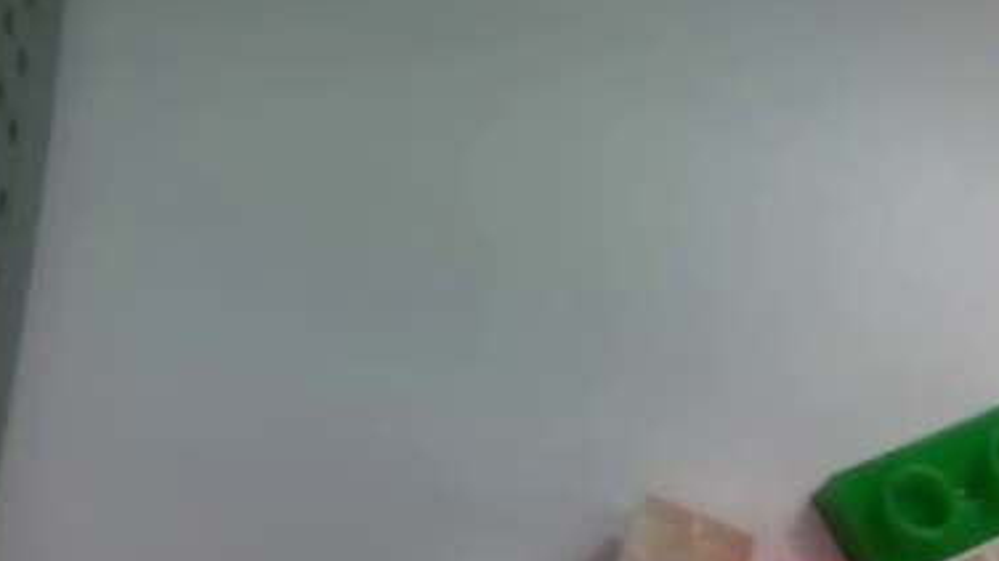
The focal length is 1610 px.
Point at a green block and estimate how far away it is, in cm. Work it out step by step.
Pixel: (992, 474)
Edge pixels: (928, 437), (975, 547)
Apparent span = sqrt((975 - 928)^2 + (547 - 437)^2) = 120 px
Actual span ≈ 1.4 cm
Distance = focal length * actual span / apparent span = 1610 * 1.4 / 120 = 18.8 cm
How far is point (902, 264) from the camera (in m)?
0.233
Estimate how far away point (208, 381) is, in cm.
22.6
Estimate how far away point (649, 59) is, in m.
0.251
